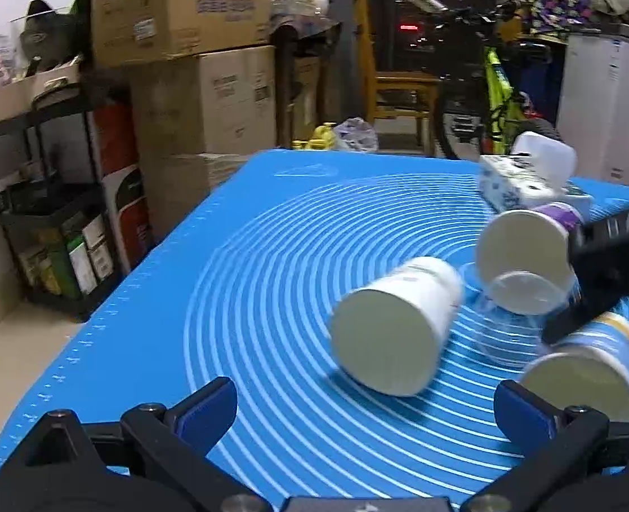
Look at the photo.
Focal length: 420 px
Of the two, point (x=610, y=267) and point (x=351, y=93), which is closest to the camera?
(a) point (x=610, y=267)
(b) point (x=351, y=93)
a
Figure out the depth difference between point (x=149, y=210) and the closer point (x=273, y=221)
(a) 137 centimeters
(b) 71 centimeters
(c) 36 centimeters
(d) 19 centimeters
b
depth from camera for point (x=31, y=172)
(a) 95 centimeters
(b) 167 centimeters
a
What distance is point (x=22, y=219) from the camera at?
(a) 693 centimeters
(b) 89 centimeters
(c) 176 centimeters
(d) 350 centimeters
b
